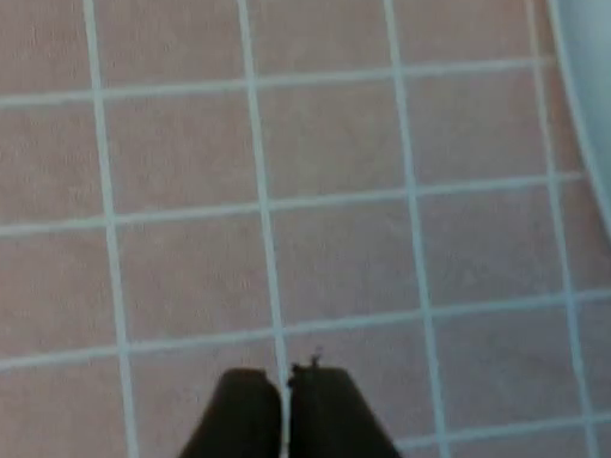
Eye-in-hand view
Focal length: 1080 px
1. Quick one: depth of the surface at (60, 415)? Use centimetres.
31.5 centimetres
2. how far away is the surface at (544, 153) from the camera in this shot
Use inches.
13.9 inches
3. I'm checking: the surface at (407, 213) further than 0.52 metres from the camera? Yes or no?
No
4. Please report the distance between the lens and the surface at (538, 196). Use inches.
13.8 inches
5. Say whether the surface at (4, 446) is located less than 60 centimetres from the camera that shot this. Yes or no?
Yes
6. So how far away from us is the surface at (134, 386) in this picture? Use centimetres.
32.0 centimetres
